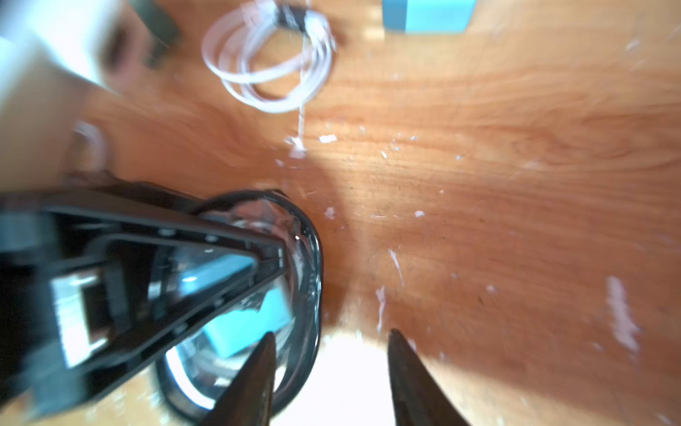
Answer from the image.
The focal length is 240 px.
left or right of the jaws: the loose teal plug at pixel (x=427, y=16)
right
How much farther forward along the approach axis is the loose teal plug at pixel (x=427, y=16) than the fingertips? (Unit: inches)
3.5 inches
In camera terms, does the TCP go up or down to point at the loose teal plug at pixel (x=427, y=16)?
up
